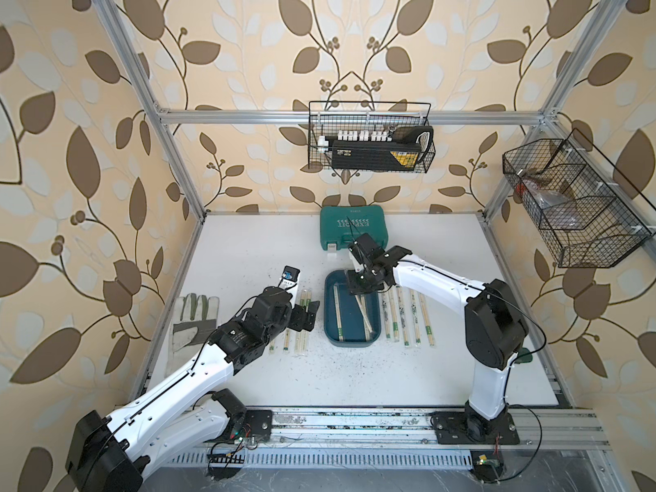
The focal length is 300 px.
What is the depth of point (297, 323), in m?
0.697
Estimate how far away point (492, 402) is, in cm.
60.3
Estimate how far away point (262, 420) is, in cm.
76.2
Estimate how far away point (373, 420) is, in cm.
76.8
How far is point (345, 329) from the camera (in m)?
0.920
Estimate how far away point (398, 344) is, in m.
0.892
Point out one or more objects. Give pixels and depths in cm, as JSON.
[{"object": "wrapped chopsticks pair", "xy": [301, 323], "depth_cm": 69.3}, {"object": "wrapped chopsticks pair plain", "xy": [395, 313], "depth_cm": 95.2}, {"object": "wrapped chopsticks pair green band", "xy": [285, 349], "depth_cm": 88.5}, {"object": "plastic bag in basket", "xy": [560, 209], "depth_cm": 71.2}, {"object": "aluminium base rail", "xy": [420, 427], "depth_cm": 76.5}, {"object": "grey work glove", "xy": [196, 315], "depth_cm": 94.4}]
